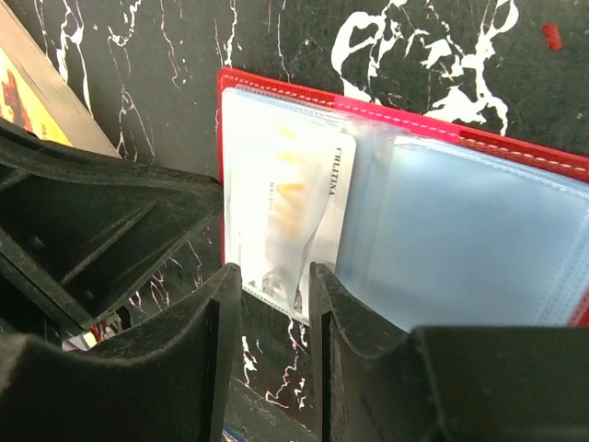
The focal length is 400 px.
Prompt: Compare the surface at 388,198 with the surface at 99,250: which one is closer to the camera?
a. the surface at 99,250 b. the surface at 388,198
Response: b.

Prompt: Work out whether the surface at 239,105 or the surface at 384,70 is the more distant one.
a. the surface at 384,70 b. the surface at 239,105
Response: b.

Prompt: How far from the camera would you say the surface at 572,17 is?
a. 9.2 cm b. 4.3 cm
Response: a.

